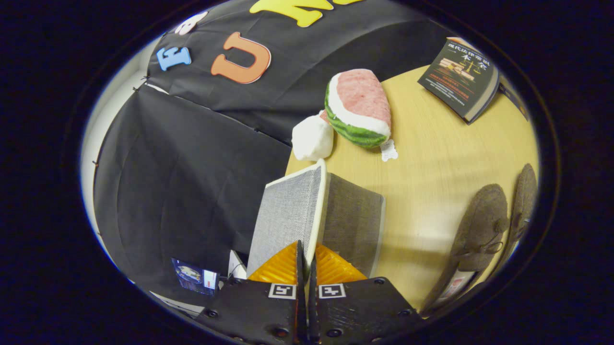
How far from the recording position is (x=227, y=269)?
0.874 meters

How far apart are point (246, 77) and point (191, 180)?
0.774 meters

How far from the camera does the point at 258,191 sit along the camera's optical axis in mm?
1005

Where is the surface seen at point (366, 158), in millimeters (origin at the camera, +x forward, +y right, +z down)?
(363, 136, -47)

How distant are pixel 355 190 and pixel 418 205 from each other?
0.442 ft

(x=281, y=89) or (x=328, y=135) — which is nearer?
(x=328, y=135)

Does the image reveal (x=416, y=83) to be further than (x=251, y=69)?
No

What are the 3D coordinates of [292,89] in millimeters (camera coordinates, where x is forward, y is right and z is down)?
(619, -90, -466)

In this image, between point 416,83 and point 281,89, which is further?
point 281,89

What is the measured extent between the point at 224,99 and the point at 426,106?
983 millimetres

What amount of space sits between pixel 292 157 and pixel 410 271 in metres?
0.673

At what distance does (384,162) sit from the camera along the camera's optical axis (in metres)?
0.317

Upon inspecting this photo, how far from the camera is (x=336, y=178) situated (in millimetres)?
177

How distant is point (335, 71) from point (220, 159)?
860 millimetres

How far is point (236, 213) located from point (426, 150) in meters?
1.080

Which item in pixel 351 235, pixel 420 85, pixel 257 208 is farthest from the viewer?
pixel 257 208

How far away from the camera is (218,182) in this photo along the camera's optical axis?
34.42 inches

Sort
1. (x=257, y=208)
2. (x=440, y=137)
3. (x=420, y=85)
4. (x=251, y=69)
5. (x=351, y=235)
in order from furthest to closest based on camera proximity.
(x=257, y=208) → (x=251, y=69) → (x=420, y=85) → (x=440, y=137) → (x=351, y=235)

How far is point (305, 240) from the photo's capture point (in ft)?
0.423

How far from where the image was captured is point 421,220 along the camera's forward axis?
0.203 metres

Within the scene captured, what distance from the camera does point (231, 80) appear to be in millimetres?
576

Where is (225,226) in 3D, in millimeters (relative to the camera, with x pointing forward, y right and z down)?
(903, -598, 409)

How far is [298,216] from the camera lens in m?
0.157
